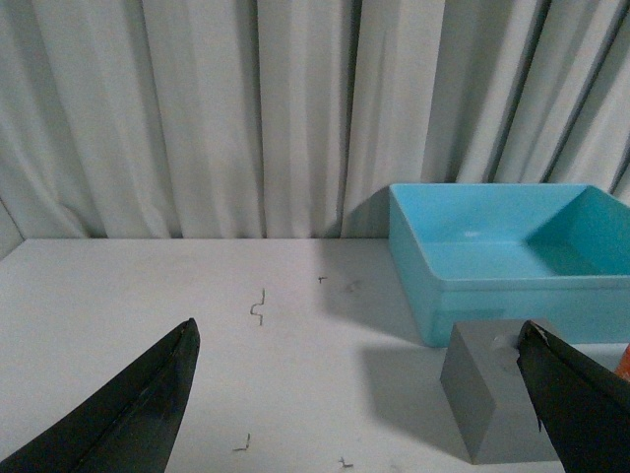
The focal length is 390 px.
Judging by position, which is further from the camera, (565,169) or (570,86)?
(565,169)

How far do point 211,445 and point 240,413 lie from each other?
1.51 inches

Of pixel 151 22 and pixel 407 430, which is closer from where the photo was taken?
pixel 407 430

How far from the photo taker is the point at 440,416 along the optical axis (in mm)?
365

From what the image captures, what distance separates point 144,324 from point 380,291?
0.979 ft

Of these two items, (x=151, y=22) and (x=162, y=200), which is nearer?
(x=151, y=22)

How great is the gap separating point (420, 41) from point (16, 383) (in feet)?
1.898

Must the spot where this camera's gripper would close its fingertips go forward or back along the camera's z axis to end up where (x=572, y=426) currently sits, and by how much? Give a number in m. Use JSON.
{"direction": "back", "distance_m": 0.021}

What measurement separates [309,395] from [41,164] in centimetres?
49.9

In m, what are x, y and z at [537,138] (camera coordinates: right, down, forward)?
(0.311, -0.144, 0.543)

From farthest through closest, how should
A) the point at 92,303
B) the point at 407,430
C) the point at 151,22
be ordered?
the point at 92,303
the point at 151,22
the point at 407,430

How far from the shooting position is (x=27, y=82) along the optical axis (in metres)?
0.497

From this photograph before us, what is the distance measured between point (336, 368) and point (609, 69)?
50.5cm

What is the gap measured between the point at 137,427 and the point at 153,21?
0.498 meters

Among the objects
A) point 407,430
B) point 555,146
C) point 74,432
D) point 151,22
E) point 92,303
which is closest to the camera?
point 74,432

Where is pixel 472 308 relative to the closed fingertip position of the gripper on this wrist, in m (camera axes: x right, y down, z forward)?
(0.153, 0.047, 0.298)

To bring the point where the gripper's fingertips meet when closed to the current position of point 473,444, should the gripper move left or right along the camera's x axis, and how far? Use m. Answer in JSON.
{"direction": "right", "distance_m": 0.123}

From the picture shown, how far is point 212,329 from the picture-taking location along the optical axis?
0.463m

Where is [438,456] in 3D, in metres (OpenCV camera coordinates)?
(0.105, 0.182, 0.331)

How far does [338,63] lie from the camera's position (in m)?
0.483

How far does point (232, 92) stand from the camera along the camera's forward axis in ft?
1.638

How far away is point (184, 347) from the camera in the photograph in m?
0.090

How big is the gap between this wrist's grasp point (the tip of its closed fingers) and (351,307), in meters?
0.401

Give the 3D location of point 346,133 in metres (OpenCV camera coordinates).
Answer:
(0.044, -0.148, 0.537)

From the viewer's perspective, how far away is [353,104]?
1.672 feet

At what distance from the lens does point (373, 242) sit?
0.628m

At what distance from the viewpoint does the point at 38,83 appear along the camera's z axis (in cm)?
50.1
